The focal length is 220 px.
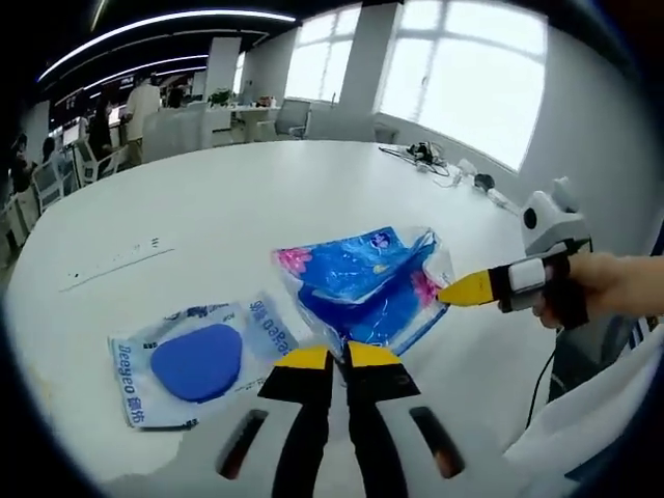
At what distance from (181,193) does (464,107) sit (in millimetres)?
2184

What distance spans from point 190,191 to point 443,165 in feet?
4.18

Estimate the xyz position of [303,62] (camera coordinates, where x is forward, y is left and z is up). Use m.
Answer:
(2.822, 0.635, 3.239)

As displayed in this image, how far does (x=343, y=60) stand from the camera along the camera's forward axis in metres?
2.25

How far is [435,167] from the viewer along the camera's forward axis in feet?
3.48

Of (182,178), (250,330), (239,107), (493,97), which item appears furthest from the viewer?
(239,107)

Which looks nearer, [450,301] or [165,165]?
[450,301]

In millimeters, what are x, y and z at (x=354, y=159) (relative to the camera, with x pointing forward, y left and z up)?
(807, -58, 339)

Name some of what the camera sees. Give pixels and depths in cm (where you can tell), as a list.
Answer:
- white desk [208, 197]: 41.1 cm
- crinkly blue plastic packet [365, 285]

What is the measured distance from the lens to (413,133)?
196.2 centimetres

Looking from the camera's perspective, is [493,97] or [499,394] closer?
[499,394]

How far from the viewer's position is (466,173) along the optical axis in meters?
1.14

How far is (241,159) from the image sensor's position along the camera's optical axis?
62.3 centimetres

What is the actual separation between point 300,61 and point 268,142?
11.650ft

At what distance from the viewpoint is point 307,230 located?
37.8 centimetres

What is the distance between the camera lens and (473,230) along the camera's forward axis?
0.53 m

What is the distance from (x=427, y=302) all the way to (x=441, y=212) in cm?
47.6

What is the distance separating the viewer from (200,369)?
0.15 meters
